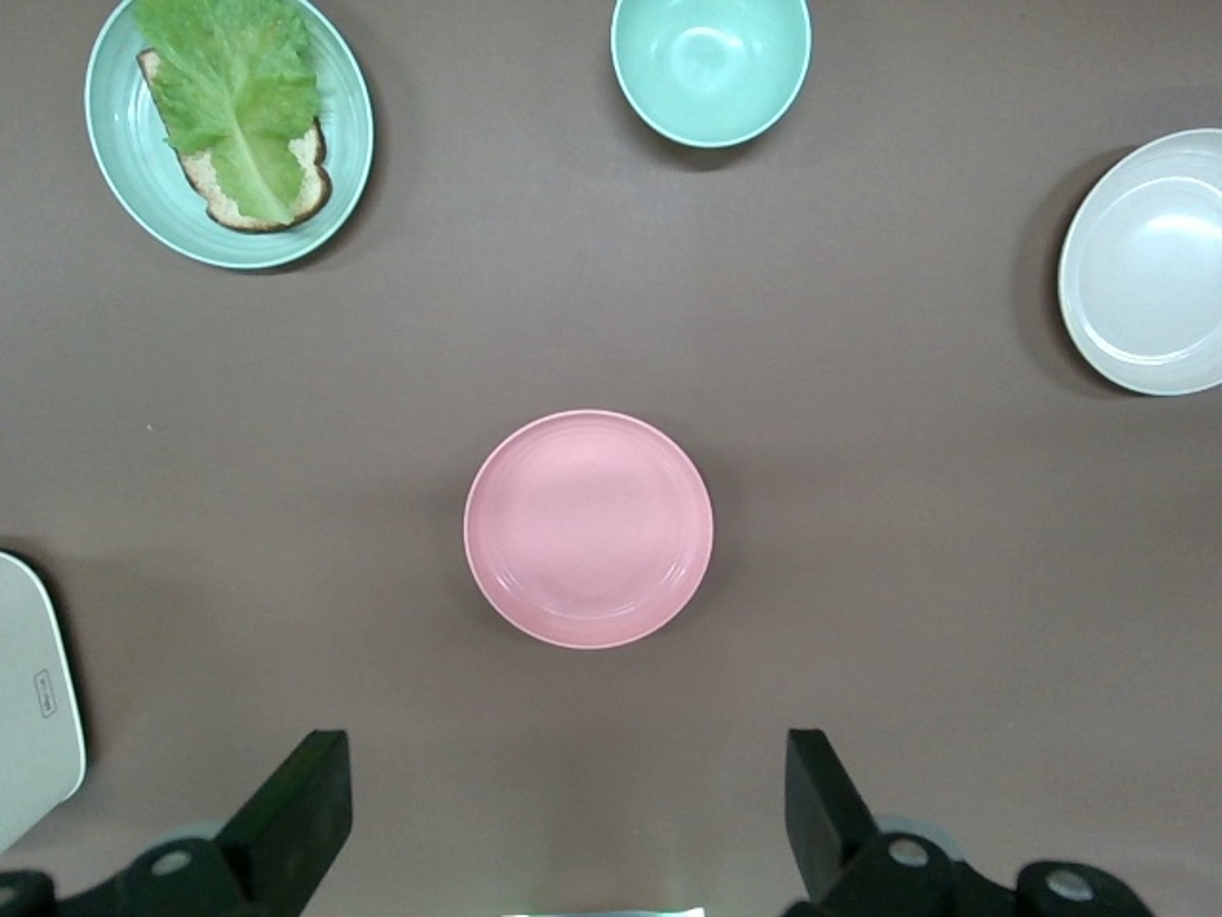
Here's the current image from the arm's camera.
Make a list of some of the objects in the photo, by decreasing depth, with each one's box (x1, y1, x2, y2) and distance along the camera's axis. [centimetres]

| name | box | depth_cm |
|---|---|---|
| pink plate | [464, 411, 712, 650] | 60.8 |
| white plastic object | [0, 552, 86, 852] | 58.3 |
| white plate | [1060, 130, 1222, 395] | 56.6 |
| bread slice | [137, 48, 332, 233] | 53.4 |
| mint green plate | [611, 0, 811, 147] | 53.3 |
| mint green plate | [84, 0, 374, 269] | 53.2 |
| green lettuce leaf | [134, 0, 321, 224] | 50.5 |

